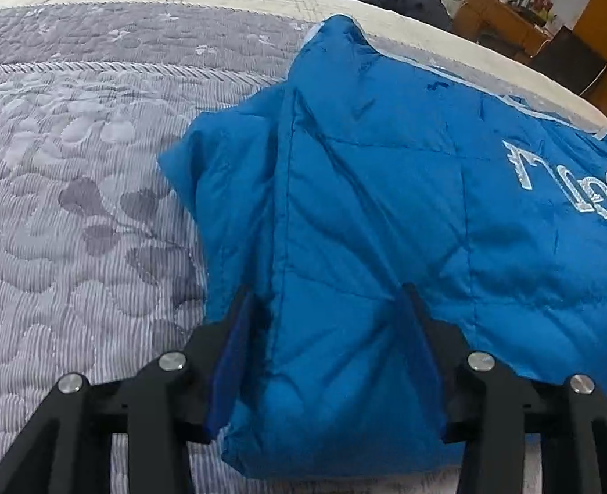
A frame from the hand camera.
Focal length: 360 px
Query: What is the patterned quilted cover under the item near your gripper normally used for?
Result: It is normally used to cover a bed and keep it warm and tidy.
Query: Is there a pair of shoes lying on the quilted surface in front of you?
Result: No, there are no shoes there.
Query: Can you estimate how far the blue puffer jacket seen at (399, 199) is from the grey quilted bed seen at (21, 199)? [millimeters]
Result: 188
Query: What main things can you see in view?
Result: A blue padded garment, a grey quilted bedspread, black gripper fingers and some brown furniture.
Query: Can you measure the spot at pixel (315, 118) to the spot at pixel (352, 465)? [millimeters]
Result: 140
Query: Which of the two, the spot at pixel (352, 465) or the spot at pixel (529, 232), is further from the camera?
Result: spot at pixel (529, 232)
